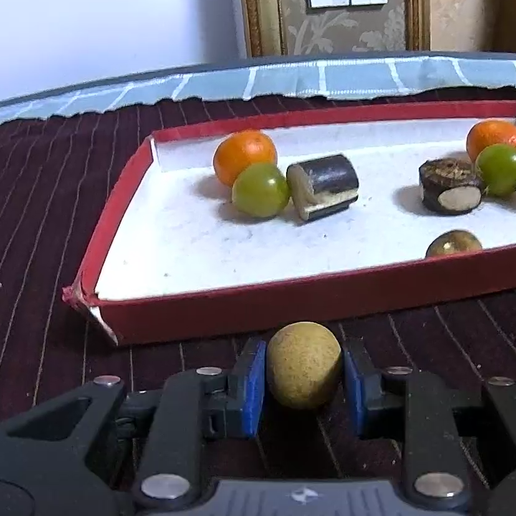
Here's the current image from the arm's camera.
Which of the tan round fruit at pixel (302, 352) or the green fruit at pixel (261, 192) has the larger y coordinate if y increases downward in the image?
A. the green fruit B. the tan round fruit
Answer: B
Calling sorted(objects, key=lambda o: o.y) on pixel coordinates with y pointing down, which is last, the tan round fruit at pixel (302, 352) or the green fruit at pixel (261, 192)?
A. the green fruit B. the tan round fruit
Answer: B
